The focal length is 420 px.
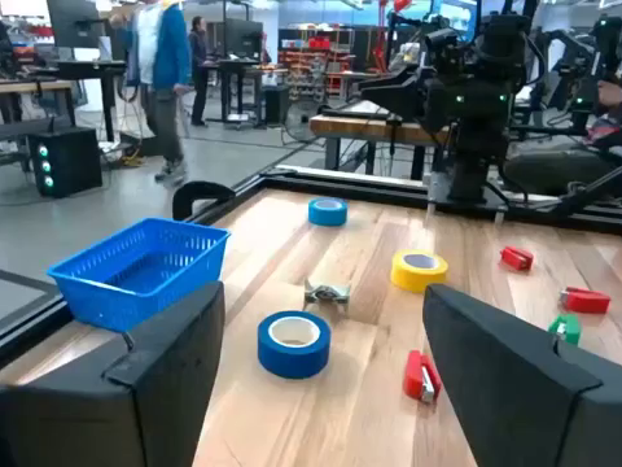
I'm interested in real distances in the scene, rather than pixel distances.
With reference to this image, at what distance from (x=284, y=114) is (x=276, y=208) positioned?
3699mm

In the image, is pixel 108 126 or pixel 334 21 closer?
pixel 108 126

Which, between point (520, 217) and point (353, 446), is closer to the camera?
point (353, 446)

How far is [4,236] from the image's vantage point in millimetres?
2273

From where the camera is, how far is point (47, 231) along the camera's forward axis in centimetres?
237.0

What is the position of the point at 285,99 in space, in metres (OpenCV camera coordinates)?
(-0.257, -1.329, 4.173)

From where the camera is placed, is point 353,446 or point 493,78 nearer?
point 353,446

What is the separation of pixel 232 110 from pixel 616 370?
15.804 feet

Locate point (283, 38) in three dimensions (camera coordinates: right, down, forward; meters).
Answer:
(-0.277, -1.897, 4.087)

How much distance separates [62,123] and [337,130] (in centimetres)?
280.9

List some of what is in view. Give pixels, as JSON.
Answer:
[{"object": "yellow tape ring", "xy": [419, 269]}, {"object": "blue mesh basket", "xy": [139, 266]}, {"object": "blue tape ring", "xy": [294, 345]}]

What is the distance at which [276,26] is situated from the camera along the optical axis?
4096 millimetres

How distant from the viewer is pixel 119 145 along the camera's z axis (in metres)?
3.47

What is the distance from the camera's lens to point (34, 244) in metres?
2.21

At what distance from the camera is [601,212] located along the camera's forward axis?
28.48 inches

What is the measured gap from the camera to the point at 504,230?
671 millimetres

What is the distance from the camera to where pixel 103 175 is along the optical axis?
3.24 meters

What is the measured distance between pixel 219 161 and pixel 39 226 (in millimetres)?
1376
